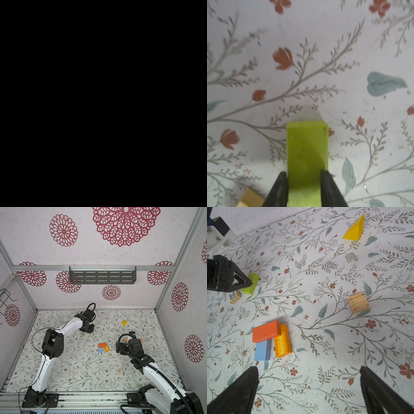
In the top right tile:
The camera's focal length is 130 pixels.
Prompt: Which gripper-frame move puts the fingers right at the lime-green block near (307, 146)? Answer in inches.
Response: 0.1 inches to the right; 0.8 inches up; 0.4 inches forward

